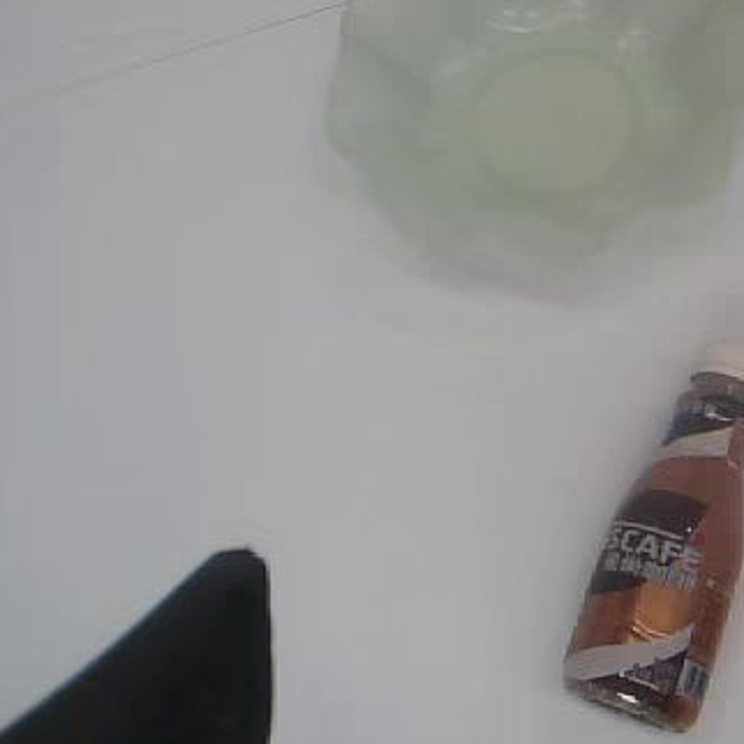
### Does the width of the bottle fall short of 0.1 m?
Yes

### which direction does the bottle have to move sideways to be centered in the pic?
left

